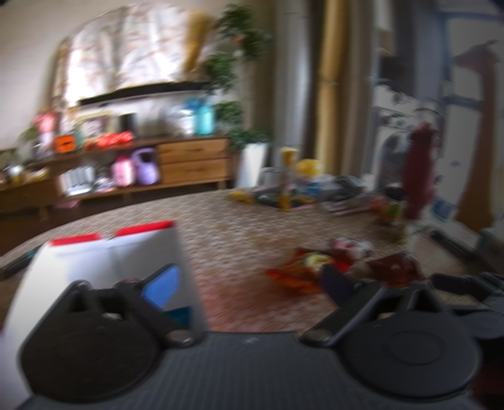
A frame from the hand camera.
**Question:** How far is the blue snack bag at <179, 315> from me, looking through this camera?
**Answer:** Around 0.239 meters

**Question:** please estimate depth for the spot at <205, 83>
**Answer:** Around 1.494 meters

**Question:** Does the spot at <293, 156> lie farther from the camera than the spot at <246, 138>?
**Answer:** Nope

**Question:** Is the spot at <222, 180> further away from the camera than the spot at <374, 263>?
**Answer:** Yep

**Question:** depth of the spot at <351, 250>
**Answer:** Around 0.335 meters

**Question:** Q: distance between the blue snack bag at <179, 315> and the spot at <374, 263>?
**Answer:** Around 0.315 meters

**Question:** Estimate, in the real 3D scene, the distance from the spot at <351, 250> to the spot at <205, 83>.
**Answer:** Around 1.583 meters

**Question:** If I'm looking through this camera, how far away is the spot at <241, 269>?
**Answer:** Around 0.380 meters

